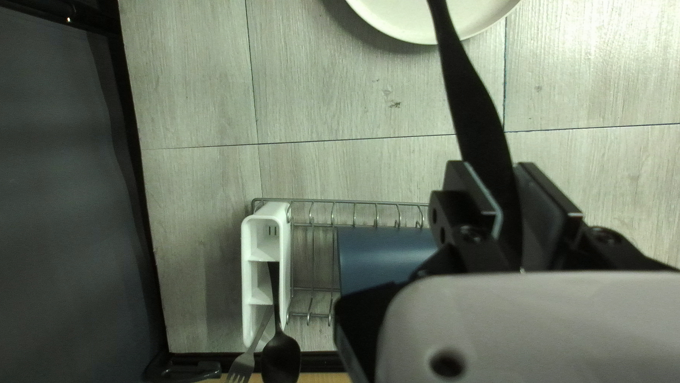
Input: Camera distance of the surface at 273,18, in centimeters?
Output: 46.1 centimeters.
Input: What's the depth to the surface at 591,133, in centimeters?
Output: 46.3 centimeters.
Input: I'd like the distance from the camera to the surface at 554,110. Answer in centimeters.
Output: 46.1 centimeters.
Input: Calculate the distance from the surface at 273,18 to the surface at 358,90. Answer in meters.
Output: 0.134 meters.
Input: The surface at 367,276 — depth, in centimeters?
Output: 41.6 centimeters.
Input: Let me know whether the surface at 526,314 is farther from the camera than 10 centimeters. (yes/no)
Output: No.
